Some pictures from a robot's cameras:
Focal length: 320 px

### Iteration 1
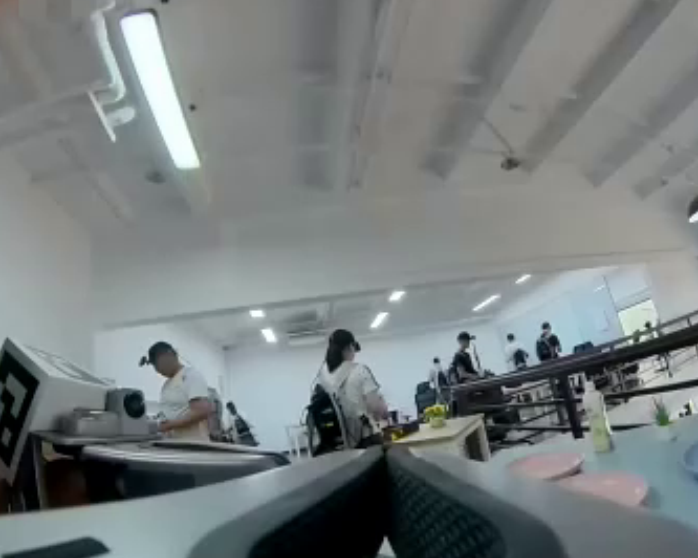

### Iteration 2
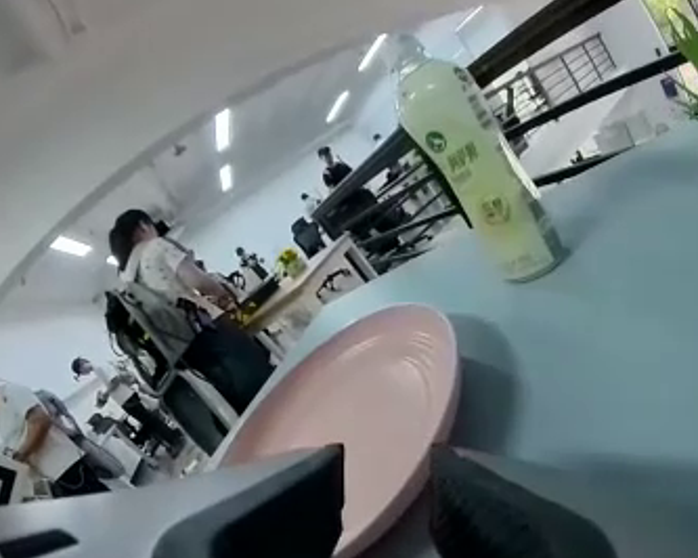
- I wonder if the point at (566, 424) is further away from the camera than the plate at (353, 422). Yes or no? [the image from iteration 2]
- no
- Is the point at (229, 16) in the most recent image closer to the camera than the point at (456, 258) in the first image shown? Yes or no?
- yes
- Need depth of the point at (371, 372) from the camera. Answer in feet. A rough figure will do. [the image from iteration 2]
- 1 foot
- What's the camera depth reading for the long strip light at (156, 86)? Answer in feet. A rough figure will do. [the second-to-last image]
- 5 feet
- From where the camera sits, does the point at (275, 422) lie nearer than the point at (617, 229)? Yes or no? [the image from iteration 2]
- no
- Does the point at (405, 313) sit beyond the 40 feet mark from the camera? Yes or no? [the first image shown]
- no
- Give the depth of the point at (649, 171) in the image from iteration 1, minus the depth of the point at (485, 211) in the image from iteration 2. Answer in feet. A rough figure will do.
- 10 feet
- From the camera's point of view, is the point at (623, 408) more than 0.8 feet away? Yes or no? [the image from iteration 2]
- no
